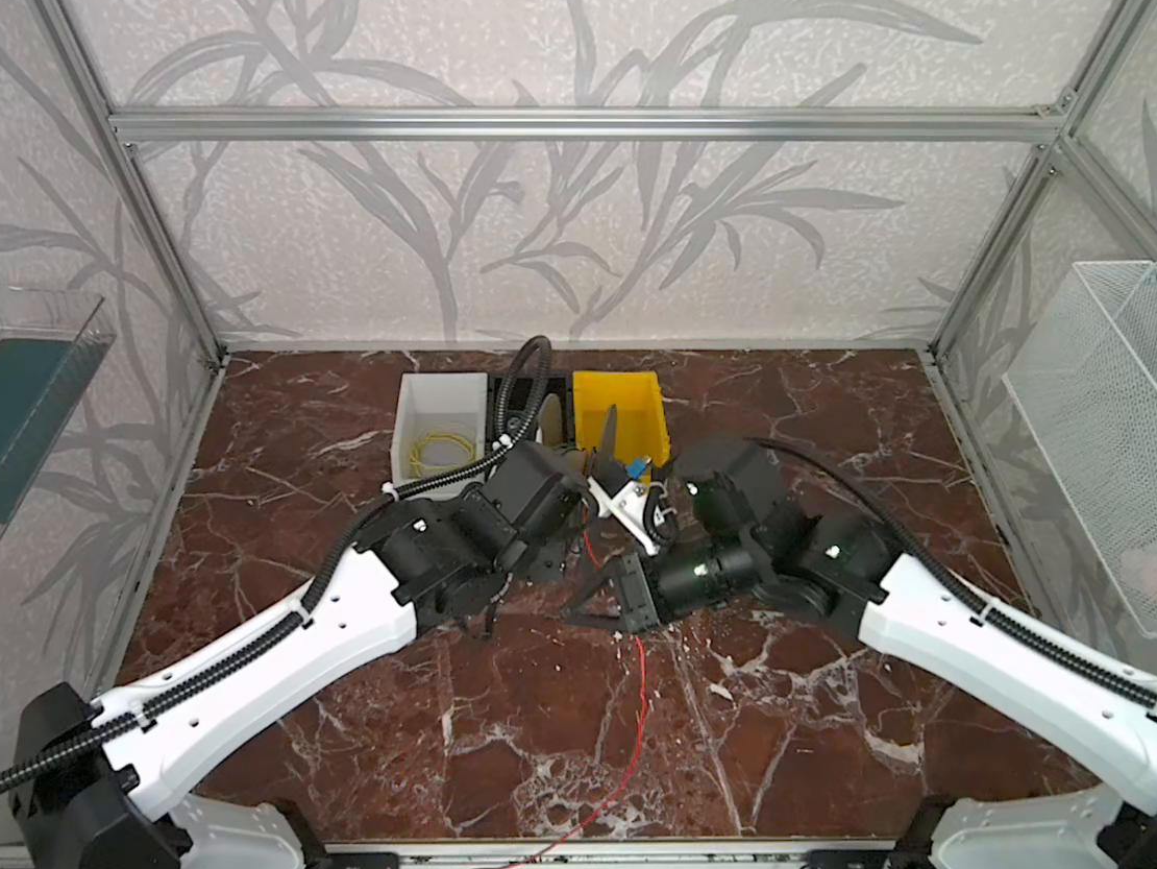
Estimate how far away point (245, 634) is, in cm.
45.7
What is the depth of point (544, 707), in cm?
87.4
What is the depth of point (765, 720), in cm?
86.8
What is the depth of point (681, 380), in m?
1.202
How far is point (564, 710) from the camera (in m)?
0.875
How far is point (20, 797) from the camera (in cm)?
43.7
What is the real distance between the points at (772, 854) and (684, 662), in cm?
21.0
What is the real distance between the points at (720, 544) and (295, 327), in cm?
87.7
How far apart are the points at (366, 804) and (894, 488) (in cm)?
78.6
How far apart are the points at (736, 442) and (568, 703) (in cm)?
44.4
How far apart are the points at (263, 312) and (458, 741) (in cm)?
73.8
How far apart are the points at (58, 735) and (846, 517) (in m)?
0.507
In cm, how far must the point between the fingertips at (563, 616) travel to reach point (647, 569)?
10.4
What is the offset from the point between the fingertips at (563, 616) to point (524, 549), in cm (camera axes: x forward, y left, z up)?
-11.3, 3.1, 7.9
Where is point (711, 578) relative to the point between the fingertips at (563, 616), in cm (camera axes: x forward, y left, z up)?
-7.4, -11.5, 4.9
